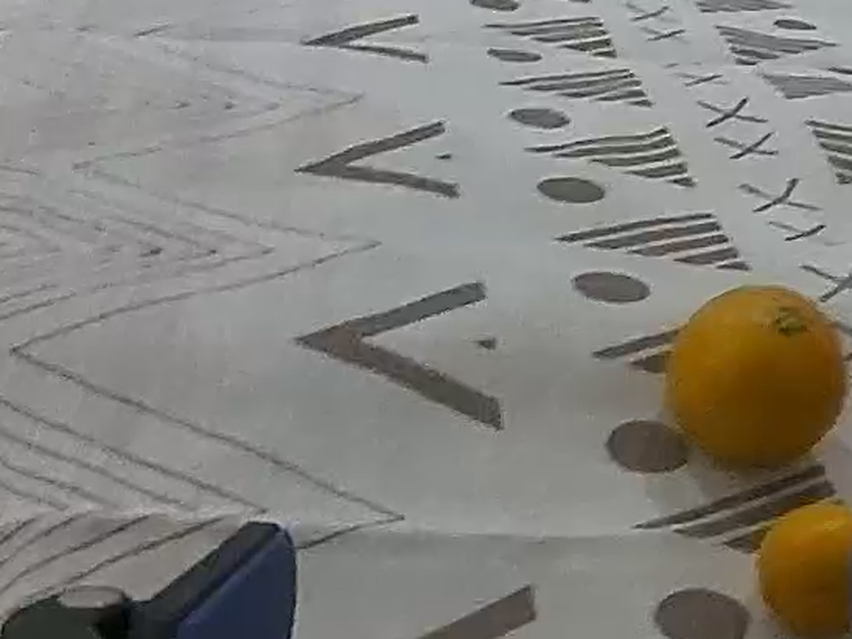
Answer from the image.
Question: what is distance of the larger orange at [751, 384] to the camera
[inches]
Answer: Depth: 9.1 inches.

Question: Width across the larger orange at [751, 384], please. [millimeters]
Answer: Probably around 38 millimeters.

